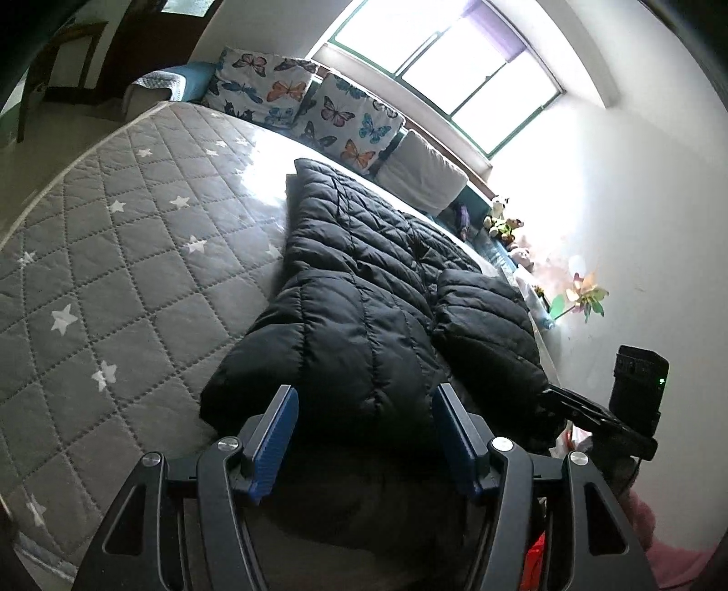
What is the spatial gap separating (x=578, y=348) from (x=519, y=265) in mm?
929

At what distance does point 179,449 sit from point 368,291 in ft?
0.715

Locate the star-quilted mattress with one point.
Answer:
(113, 254)

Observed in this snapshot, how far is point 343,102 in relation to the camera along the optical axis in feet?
5.057

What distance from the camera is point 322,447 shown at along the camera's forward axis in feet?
0.576

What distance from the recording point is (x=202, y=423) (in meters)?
0.170

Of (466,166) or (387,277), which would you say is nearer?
(387,277)

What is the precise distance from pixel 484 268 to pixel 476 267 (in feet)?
0.715

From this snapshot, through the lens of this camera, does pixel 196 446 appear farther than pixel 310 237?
No

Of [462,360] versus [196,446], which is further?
[462,360]

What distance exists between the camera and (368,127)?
1.706 m

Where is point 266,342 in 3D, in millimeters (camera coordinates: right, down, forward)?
(-61, 18, 167)

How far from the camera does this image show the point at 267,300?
0.273 metres

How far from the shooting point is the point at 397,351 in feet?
0.713

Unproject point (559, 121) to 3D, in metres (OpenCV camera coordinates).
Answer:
(2.240, -2.197, 2.045)

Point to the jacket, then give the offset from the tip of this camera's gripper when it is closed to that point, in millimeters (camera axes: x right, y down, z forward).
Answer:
(364, 291), offset (0, -55, 132)

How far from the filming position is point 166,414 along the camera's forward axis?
156mm

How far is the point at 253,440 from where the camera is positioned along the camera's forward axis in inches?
2.99

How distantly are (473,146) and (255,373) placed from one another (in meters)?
3.640
